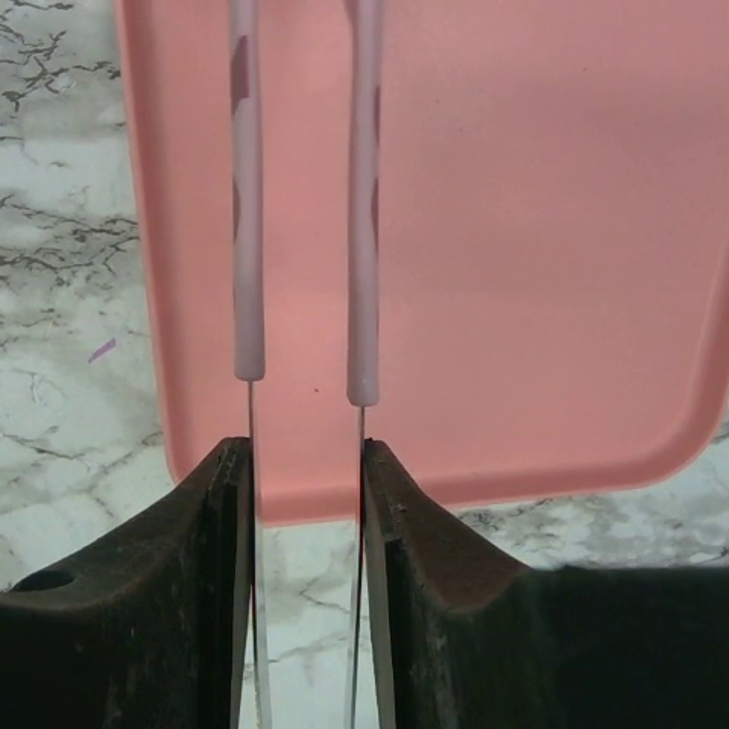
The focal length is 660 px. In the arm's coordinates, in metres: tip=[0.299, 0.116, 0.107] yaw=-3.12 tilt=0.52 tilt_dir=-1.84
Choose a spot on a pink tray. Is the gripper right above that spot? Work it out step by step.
Pink tray: at (594, 117)
Going straight down, the gripper lands at: (276, 330)
Offset right in the picture ≈ 0.110 m
Offset up in the picture ≈ 0.069 m
Picture right, in the arm's axes = (cos(yaw), sin(yaw)) = (cos(-3.12), sin(-3.12)) = (-1.000, -0.022)
Picture up, in the arm's axes = (-sin(yaw), cos(yaw)) = (0.022, -1.000)
Move = offset right * picture right + offset up * picture up = 0.110 * (-1.000, -0.022) + 0.069 * (0.022, -1.000) = (-0.108, -0.071) m
Target = tip + move = (0.299, 0.116) + (-0.108, -0.071) = (0.191, 0.045) m
Distance to move = sqrt((-0.108)^2 + (-0.071)^2) = 0.129 m
Lined up (within 0.02 m)? 0.129 >= 0.02, so no
